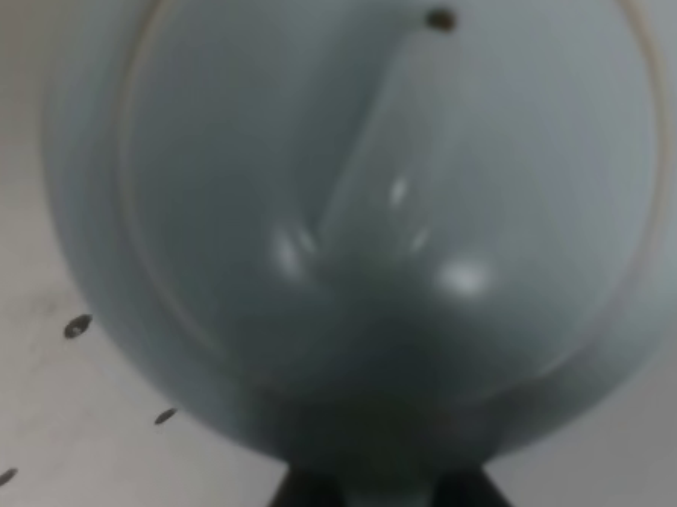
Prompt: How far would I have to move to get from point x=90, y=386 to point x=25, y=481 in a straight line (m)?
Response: Roughly 0.049 m in a straight line.

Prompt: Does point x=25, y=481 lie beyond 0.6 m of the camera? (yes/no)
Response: no

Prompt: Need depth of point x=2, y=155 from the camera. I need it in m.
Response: 0.220 m from the camera.

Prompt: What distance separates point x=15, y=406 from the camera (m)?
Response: I'd estimate 0.298 m.

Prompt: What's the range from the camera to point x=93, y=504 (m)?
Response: About 0.387 m from the camera.

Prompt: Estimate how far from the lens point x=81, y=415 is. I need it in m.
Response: Approximately 0.328 m.

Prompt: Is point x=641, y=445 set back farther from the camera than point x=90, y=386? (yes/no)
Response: yes

